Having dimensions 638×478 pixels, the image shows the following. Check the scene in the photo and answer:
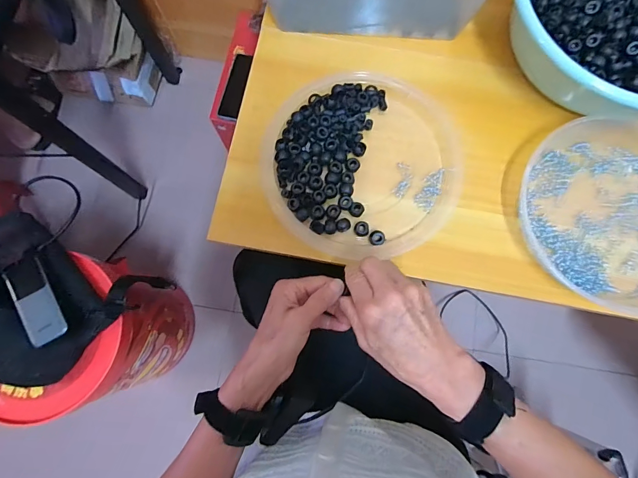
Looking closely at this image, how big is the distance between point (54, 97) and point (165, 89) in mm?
329

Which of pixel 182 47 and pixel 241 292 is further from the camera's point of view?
pixel 182 47

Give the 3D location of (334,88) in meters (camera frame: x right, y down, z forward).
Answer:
(0.020, -0.189, 0.455)

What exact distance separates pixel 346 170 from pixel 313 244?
0.320ft

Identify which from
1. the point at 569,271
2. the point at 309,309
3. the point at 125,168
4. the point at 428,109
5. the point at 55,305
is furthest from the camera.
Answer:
the point at 125,168

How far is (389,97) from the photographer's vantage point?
46.0 cm

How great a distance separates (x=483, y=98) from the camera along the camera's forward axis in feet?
1.536

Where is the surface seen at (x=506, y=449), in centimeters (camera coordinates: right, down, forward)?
(14.5, 16.2, 27.9)

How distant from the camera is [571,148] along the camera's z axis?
0.452 m

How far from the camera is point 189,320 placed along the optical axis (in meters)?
0.840

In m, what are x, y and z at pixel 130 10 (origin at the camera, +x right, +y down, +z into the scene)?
(-0.425, -0.516, 0.820)

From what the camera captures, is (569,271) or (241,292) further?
(241,292)

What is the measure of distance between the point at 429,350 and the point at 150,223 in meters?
0.856

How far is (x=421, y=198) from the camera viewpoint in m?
0.432

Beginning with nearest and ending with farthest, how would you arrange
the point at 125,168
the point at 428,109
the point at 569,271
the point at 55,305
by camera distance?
the point at 569,271 < the point at 428,109 < the point at 55,305 < the point at 125,168

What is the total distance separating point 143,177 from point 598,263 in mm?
978

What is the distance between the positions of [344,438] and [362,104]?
379 millimetres

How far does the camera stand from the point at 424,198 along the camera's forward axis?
1.417 ft

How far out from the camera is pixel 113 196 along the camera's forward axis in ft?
3.275

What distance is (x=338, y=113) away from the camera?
448mm

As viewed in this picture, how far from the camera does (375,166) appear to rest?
441 millimetres

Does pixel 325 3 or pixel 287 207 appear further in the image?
pixel 325 3

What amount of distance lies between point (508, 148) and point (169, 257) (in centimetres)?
83.5
